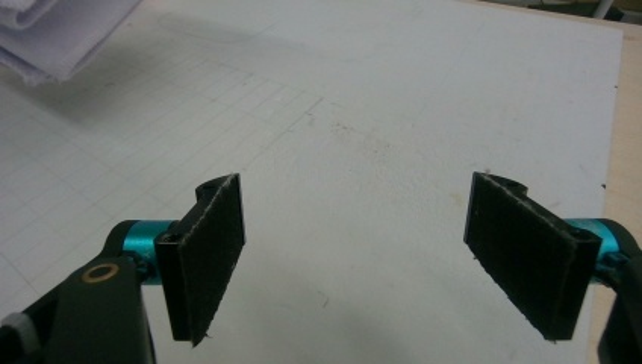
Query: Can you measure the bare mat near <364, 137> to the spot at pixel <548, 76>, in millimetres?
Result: About 179 mm.
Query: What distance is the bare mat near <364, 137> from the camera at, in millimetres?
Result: About 232 mm.
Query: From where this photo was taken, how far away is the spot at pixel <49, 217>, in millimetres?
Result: About 193 mm.
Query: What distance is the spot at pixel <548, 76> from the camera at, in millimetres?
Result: About 277 mm.
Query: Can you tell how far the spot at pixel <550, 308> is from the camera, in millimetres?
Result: About 69 mm.
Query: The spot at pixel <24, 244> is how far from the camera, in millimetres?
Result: About 181 mm.
